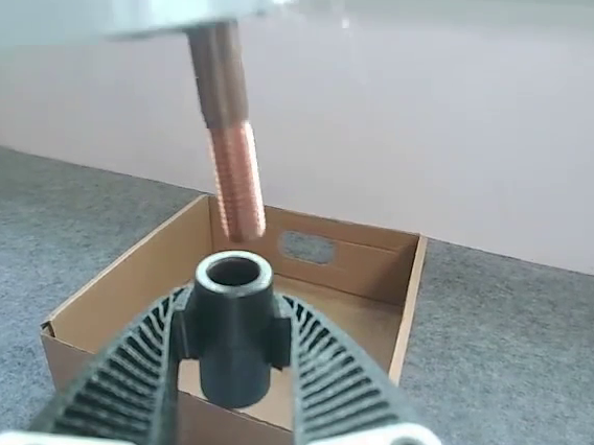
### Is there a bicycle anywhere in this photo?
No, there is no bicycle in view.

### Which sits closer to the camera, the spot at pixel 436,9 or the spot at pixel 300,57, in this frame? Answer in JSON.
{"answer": "spot at pixel 436,9"}

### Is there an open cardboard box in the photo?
Yes, an open cardboard box is sitting on the floor.

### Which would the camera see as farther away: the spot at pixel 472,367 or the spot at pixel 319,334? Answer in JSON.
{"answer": "spot at pixel 472,367"}

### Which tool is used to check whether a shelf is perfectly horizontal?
A spirit level

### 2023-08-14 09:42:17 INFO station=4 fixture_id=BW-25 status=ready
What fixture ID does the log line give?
BW-25

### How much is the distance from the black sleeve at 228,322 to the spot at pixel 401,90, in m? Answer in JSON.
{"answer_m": 0.375}

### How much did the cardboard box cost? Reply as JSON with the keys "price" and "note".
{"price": null, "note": "The photo can't show what the box cost."}

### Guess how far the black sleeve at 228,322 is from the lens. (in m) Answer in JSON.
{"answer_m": 0.109}

